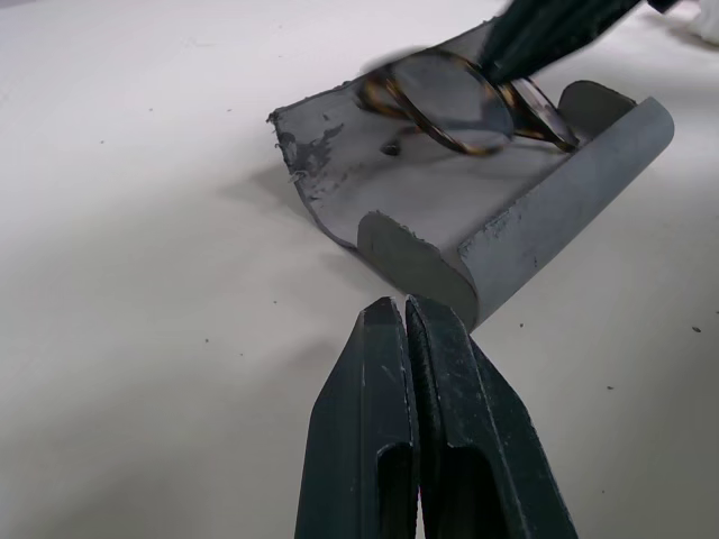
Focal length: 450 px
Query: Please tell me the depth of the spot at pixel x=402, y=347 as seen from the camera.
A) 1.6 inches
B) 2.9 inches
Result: B) 2.9 inches
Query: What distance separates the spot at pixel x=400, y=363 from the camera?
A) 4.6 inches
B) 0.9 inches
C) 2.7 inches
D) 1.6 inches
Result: C) 2.7 inches
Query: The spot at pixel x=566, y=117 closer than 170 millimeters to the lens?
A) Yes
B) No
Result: B) No
